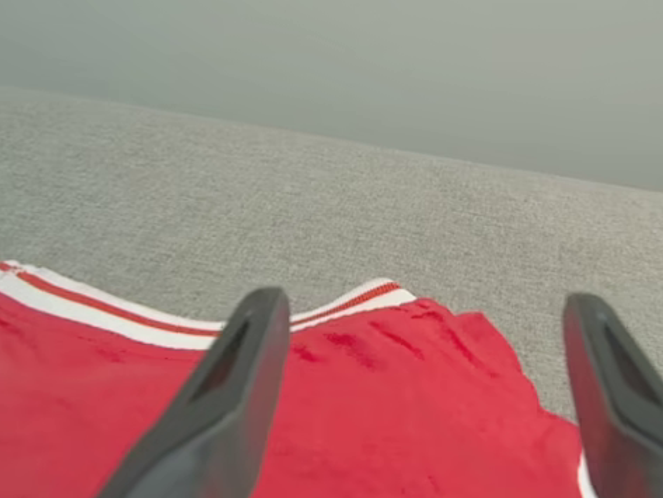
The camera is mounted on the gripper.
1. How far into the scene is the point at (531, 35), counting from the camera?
19.4 inches
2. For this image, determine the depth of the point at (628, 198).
13.6 inches
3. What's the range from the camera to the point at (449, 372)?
8.8 inches
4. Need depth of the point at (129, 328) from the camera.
9.3 inches
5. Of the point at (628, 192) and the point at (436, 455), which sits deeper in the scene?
The point at (628, 192)
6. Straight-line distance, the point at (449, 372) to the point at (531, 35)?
13.8 inches
